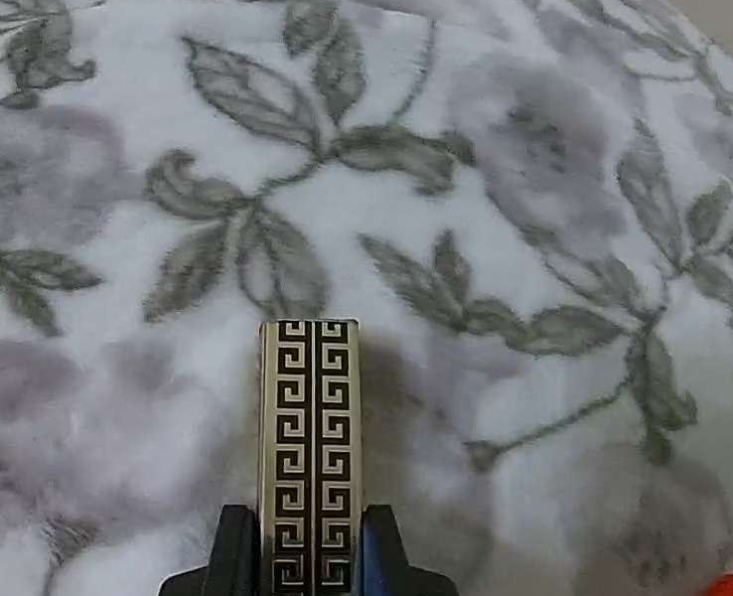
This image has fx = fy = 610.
[request] Which object lies further away from the lens, the flowered blanket seen at 5,184 or the spot at pixel 645,349?
[reply] spot at pixel 645,349
[request] What's the depth of the spot at pixel 621,358 in this frame, in cm? No need to be exact.
[reply] 17
[request] Using depth, how far is the flowered blanket seen at 5,184 from the spot at pixel 621,358, in cm? No need to be exact.
[reply] 18
[request] Estimate how far the spot at pixel 368,53 lies from the spot at pixel 589,100 in the physical scene. Answer in cm. No need to be exact.
[reply] 8
[request] How far is the spot at pixel 645,349 from the spot at pixel 513,217, in cm? No need to be exact.
[reply] 6
[request] Now find how far the spot at pixel 119,395 is from the spot at pixel 284,265. Answer in cm. No need to be exact.
[reply] 5
[request] Camera distance of the spot at pixel 368,53, in cm? No need to be exact.
[reply] 19
[request] Camera-to-spot at pixel 119,395 range, in cm? No need to be exact.
[reply] 12
